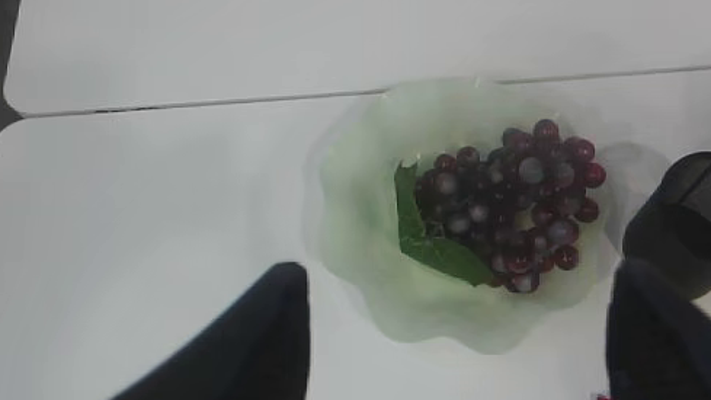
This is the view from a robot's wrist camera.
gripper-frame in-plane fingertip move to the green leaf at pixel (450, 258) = 0.1 inches left, 8.3 inches down
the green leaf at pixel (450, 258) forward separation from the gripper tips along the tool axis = 14.0 inches
